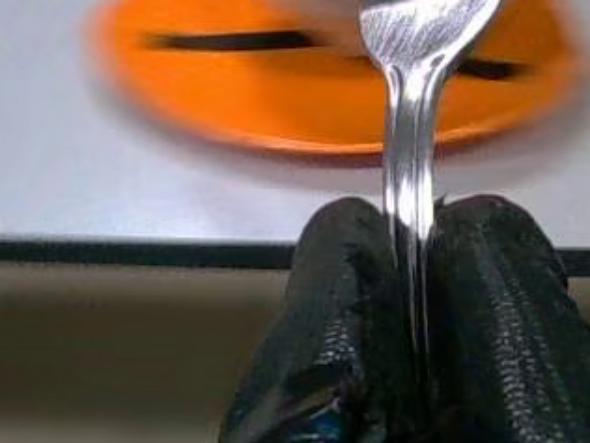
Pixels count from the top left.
### How much depth separates the spot at (295, 191) from the spot at (90, 60) in cm? Number only.
7.4

### The spot at (419, 200) is further than the spot at (572, 322) by how much in cm? Number only.
3.3

### Give the depth of the spot at (454, 161) relative to the camera. Report lengths in cm. Number only.
30.1

### what is distance between the spot at (144, 128) and the spot at (419, 200)
Report lengths in cm. Number only.
24.7

### Would the spot at (116, 58) be more than 70 cm from the camera in this shot? Yes or no?
No.

### Find the distance between the spot at (144, 128) and the camera. Report lengths in cm. Number only.
33.3

### What is the Euclidean distance between the spot at (116, 58) and the spot at (572, 322) in cm? Number only.
30.2

### Compute the norm of the vector from the spot at (454, 161) to the spot at (295, 191). Report lengths in cm. Number only.
6.5

